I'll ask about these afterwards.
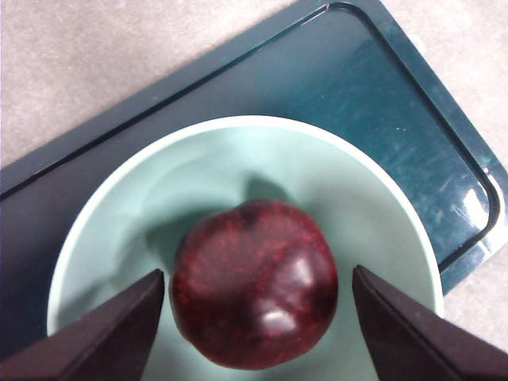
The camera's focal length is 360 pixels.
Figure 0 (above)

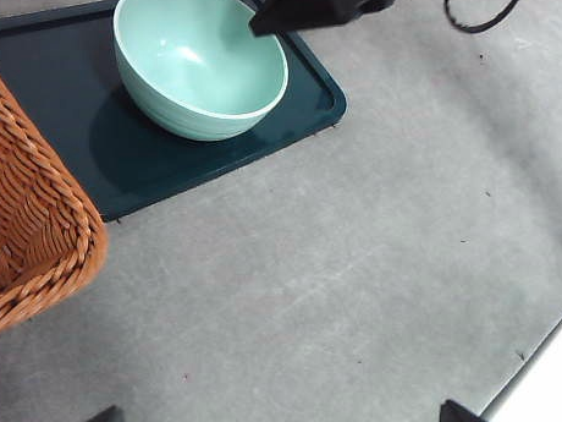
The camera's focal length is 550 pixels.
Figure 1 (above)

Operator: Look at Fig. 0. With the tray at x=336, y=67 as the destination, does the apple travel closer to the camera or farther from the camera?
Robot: farther
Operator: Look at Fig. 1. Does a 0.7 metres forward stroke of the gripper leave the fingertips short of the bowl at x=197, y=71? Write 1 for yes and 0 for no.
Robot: 0
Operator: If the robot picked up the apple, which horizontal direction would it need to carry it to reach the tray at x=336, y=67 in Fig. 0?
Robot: right
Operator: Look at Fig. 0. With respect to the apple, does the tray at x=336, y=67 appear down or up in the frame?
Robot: up
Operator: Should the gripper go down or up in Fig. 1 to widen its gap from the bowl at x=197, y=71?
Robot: down
